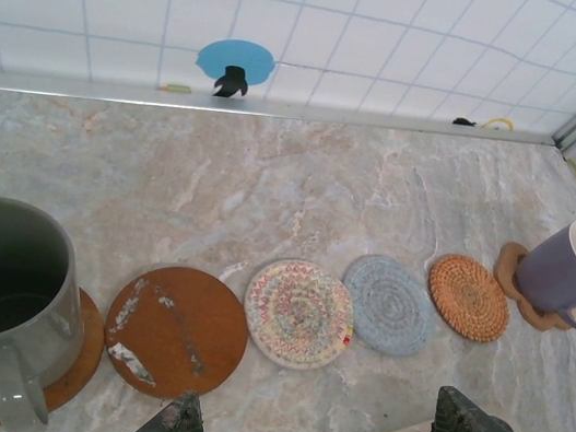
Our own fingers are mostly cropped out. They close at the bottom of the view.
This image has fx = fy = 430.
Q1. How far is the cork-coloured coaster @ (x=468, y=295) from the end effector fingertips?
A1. Roughly 0.428 m

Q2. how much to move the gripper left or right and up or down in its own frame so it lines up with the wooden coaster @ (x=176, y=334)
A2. 0.109 m left / 0.131 m down

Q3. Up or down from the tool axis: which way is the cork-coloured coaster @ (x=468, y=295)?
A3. Down

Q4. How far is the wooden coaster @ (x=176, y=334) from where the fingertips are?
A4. Roughly 0.266 m

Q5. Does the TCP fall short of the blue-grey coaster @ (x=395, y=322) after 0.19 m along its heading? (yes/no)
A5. Yes

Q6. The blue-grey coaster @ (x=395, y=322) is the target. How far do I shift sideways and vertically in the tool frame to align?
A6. 0.080 m right / 0.175 m down

